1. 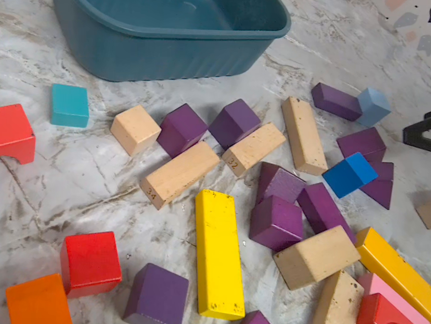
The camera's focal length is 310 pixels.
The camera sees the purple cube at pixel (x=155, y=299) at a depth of 18 cm.
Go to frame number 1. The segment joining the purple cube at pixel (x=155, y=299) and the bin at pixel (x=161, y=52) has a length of 19 cm.
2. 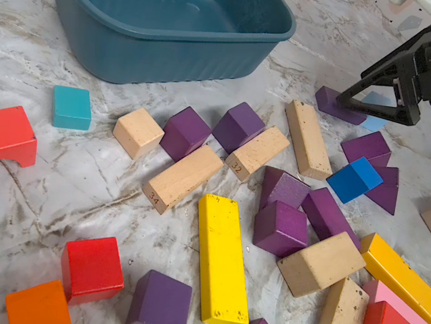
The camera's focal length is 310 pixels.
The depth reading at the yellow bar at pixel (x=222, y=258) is 23 cm.
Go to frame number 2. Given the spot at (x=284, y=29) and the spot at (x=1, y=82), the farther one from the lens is the spot at (x=284, y=29).
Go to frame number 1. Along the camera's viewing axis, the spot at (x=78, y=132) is 23 cm out.
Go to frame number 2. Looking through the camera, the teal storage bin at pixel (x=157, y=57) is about 26 cm away.
